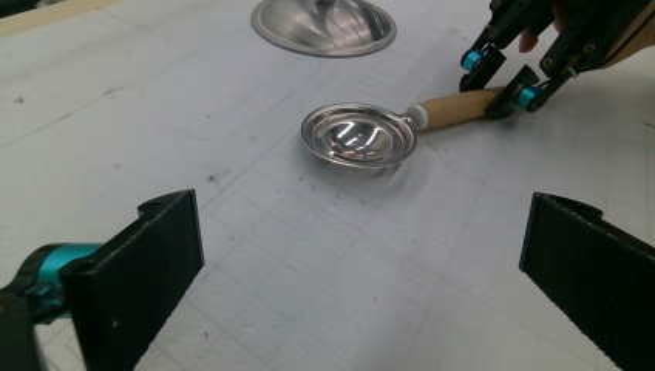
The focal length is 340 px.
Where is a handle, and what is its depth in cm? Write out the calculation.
Pixel: (444, 112)
Endpoints: (453, 94), (459, 122)
Size in the image = √((459 - 453)² + (122 - 94)²) = 29 px
Physical size ≈ 2.0 cm
Depth = focal length · physical size / size in the image = 340 · 2.0 / 29 = 23.4 cm
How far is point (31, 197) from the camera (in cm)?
17.5
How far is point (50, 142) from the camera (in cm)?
20.1
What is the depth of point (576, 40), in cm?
21.2
